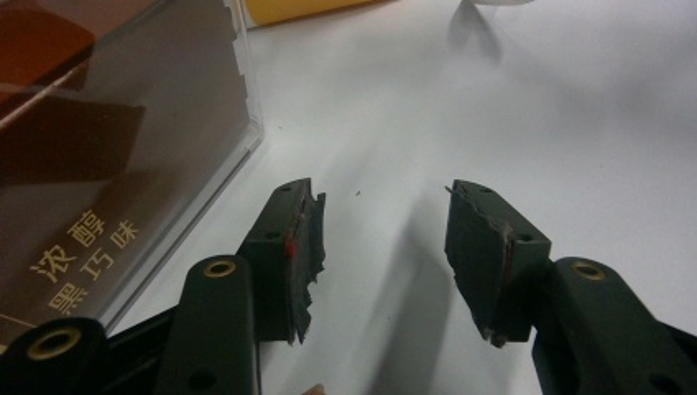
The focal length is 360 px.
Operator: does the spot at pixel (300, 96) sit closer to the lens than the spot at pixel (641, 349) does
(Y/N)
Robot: N
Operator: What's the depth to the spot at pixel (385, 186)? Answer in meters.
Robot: 0.130 meters
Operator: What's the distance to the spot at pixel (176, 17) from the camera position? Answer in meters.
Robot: 0.082 meters
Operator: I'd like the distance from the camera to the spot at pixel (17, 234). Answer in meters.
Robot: 0.064 meters
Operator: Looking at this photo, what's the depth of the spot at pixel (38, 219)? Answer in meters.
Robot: 0.067 meters
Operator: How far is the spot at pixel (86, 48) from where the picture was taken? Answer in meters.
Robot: 0.066 meters
